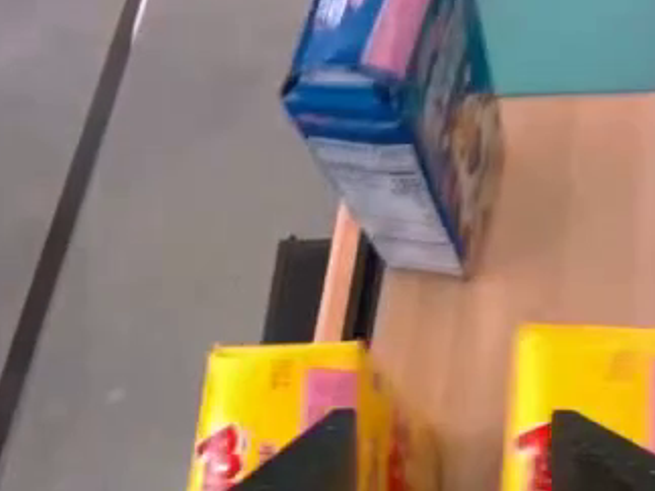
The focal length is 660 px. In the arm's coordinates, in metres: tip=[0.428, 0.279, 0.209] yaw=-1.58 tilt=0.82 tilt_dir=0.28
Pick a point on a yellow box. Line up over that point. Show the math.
Yellow box: pixel (274, 386)
Spot straight below the gripper: (494, 478)
Offset right in the picture ≈ -0.050 m
Offset up in the picture ≈ 0.025 m
Picture right, in the arm's axes = (cos(yaw), sin(yaw)) = (cos(-1.58), sin(-1.58)) = (-0.009, -1.000)
Picture up, in the arm's axes = (-sin(yaw), cos(yaw)) = (1.000, -0.009)
Move = offset right * picture right + offset up * picture up = -0.050 * (-0.009, -1.000) + 0.025 * (1.000, -0.009) = (0.025, 0.050) m
Goal = tip + move = (0.428, 0.279) + (0.025, 0.050) = (0.453, 0.329) m
Length of the move = sqrt(0.025^2 + 0.050^2) = 0.056 m
Lined up to begin with (within 0.02 m)? 0.056 >= 0.02, so no
